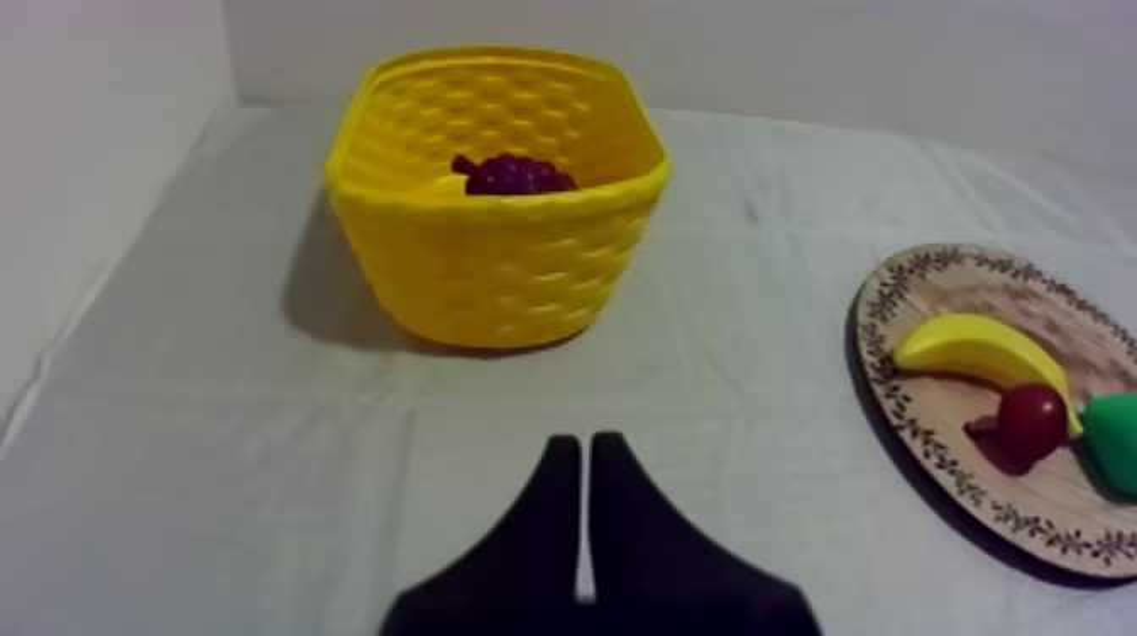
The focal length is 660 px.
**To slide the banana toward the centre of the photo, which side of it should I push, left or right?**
Right

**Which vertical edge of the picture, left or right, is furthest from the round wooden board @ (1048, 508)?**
Left

